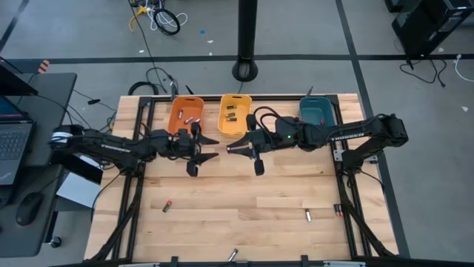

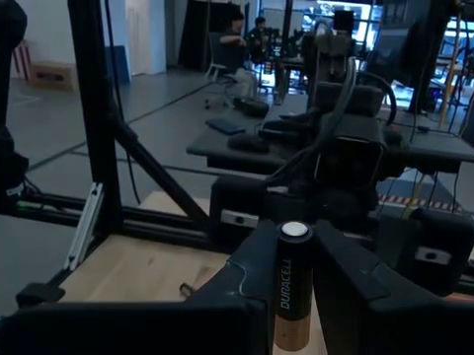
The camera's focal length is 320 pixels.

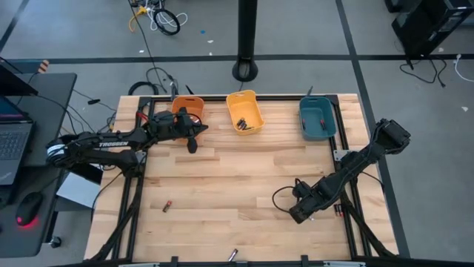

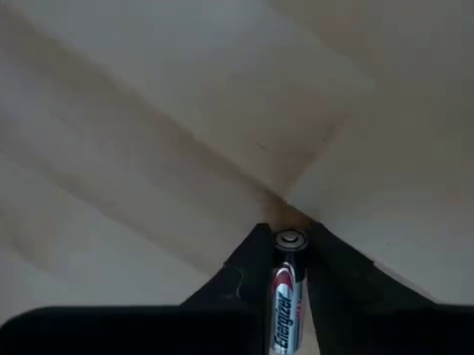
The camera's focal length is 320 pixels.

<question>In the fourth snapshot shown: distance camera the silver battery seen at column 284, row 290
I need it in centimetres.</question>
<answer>approximately 9.7 cm</answer>
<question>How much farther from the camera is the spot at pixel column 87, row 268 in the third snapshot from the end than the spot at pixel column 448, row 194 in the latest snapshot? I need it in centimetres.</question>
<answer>45.1 cm</answer>
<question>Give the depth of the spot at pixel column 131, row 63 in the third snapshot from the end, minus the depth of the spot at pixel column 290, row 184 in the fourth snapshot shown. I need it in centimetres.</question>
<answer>568.4 cm</answer>
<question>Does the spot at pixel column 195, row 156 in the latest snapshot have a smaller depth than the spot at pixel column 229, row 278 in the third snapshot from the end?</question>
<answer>no</answer>
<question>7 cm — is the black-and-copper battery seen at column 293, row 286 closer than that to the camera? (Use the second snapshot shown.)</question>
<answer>no</answer>
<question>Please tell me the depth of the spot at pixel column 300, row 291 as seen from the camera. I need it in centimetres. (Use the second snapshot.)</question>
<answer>approximately 9.5 cm</answer>
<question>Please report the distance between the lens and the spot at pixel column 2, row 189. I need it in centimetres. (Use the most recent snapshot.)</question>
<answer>approximately 12.9 cm</answer>
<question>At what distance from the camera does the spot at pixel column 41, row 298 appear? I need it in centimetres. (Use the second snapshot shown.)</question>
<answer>approximately 47.5 cm</answer>
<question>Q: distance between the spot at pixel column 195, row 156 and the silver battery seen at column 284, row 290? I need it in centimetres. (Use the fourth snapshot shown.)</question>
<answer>approximately 5.1 cm</answer>
